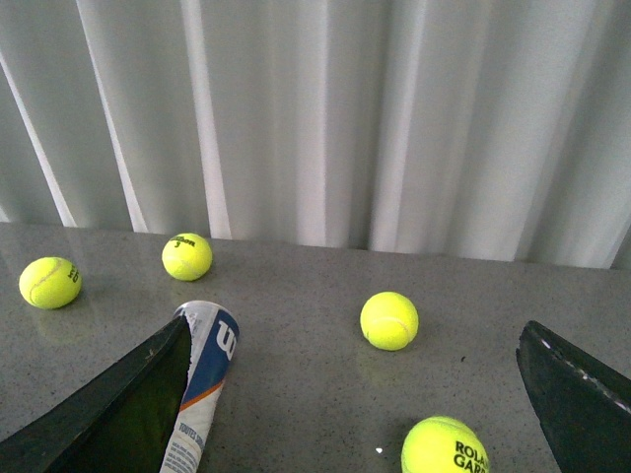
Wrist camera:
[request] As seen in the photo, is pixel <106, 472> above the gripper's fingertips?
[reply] no
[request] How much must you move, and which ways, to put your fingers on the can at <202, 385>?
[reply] 11.0 cm to the left / 21.8 cm down / 16.2 cm forward
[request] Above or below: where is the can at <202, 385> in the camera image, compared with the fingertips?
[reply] below
